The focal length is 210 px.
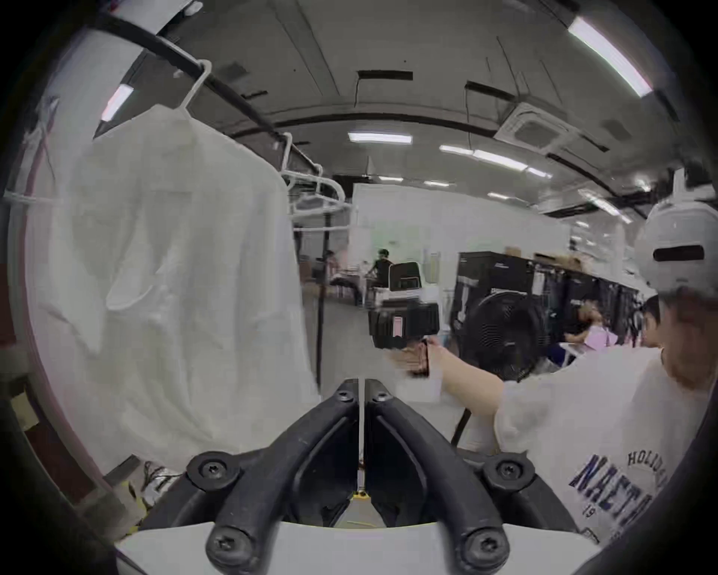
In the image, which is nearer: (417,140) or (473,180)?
(417,140)

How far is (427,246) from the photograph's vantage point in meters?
4.120

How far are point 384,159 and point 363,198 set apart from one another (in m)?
1.074

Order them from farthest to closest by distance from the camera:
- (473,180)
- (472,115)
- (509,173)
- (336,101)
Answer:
(473,180) > (509,173) > (336,101) > (472,115)

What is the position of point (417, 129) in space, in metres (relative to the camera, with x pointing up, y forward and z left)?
(2.946, 3.134, -1.086)

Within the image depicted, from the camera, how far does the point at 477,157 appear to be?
3227 mm

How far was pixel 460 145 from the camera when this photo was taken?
3.154 meters

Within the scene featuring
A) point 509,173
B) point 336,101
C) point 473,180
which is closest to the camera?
point 336,101

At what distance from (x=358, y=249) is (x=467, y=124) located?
3465 millimetres

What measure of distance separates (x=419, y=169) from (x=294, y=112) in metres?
2.891

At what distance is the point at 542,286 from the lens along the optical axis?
1.215 metres

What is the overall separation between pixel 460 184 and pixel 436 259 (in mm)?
1825

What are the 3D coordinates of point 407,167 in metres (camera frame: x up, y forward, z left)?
(2.607, 4.034, -1.036)

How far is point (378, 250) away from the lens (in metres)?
4.572

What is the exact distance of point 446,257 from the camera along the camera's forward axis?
393.7cm

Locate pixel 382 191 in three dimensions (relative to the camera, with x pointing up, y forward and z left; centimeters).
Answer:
(225.1, 458.4, -54.3)

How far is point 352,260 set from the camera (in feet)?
15.848

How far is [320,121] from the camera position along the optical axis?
321.9cm

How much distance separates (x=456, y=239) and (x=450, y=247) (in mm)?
209

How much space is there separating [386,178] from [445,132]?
5.805 feet

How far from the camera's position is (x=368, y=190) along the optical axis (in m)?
4.708

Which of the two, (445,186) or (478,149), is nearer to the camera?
(478,149)
